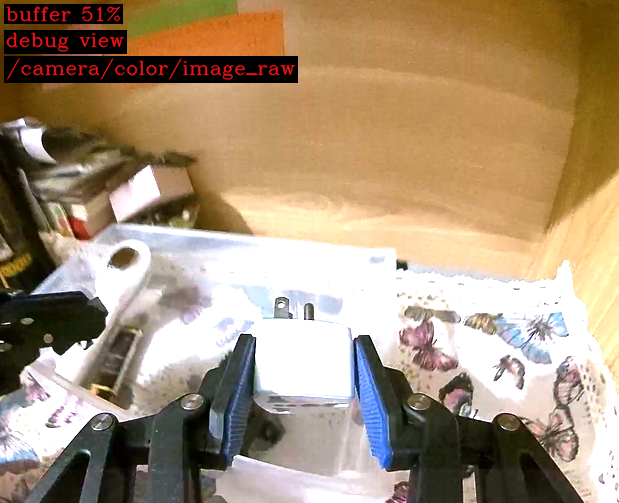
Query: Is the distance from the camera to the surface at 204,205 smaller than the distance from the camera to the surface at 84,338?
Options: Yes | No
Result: No
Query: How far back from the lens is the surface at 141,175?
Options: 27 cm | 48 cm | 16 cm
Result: 27 cm
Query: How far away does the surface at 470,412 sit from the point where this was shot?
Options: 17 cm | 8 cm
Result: 17 cm
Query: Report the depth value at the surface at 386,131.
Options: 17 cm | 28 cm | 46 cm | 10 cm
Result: 28 cm
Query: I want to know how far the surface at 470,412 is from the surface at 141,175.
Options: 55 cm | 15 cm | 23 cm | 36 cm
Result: 36 cm
